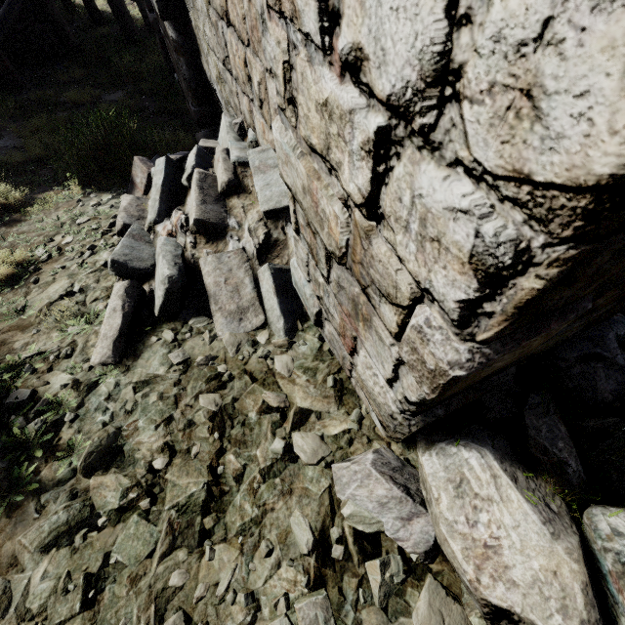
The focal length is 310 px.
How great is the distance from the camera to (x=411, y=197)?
0.73 meters

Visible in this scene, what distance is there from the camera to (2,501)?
1.61 metres

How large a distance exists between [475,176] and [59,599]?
2.18 meters

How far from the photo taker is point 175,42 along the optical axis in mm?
4105

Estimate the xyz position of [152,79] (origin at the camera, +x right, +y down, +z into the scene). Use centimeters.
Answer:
(-453, -661, 887)

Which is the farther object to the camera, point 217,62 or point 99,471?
point 217,62

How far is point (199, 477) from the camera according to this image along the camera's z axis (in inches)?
65.9

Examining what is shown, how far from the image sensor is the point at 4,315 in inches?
103

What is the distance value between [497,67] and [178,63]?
5.47m

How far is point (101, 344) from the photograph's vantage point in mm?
2229

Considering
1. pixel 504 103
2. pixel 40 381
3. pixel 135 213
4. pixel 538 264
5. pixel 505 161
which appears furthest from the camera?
pixel 135 213

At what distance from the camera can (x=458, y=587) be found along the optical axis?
4.37 ft

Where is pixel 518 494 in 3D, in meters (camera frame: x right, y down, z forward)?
(0.79, 0.70, 1.20)

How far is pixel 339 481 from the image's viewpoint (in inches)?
63.4

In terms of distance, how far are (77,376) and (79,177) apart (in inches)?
147

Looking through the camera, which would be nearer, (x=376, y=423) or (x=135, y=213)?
(x=376, y=423)

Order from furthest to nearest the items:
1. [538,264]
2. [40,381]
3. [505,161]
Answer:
[40,381]
[538,264]
[505,161]

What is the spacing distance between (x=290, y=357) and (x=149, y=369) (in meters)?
0.98

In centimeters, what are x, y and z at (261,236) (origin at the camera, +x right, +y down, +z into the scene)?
(-44, -64, 266)

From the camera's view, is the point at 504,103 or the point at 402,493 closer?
the point at 504,103

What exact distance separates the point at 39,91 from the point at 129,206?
9399mm

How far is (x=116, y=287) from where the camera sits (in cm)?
248

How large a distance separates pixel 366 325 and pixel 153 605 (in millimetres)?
1496
